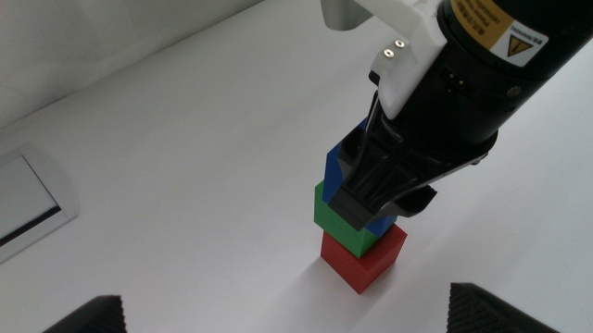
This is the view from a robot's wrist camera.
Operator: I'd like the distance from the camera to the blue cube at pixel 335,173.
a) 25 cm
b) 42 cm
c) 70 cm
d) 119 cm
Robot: a
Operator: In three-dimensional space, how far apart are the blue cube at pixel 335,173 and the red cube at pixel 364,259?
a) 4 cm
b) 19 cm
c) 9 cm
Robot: c
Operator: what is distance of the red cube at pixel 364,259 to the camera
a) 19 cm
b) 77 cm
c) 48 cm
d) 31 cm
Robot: d
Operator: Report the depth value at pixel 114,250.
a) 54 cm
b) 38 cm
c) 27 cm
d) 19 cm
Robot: b
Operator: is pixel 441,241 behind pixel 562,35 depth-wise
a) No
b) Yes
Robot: b
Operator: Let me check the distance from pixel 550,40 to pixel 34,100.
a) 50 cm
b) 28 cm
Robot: a
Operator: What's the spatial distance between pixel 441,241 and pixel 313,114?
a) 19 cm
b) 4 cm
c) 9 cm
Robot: a
